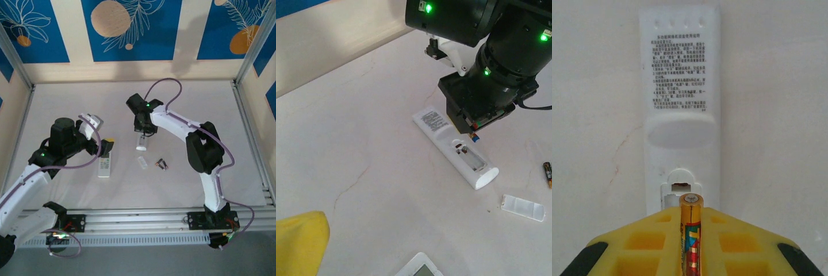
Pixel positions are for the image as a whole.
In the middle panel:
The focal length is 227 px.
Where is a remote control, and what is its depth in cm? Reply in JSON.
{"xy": [454, 150], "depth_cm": 36.8}
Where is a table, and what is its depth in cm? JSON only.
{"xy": [339, 149], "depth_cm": 39.6}
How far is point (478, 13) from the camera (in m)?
0.153
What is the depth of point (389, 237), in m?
0.309
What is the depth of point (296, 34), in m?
0.459
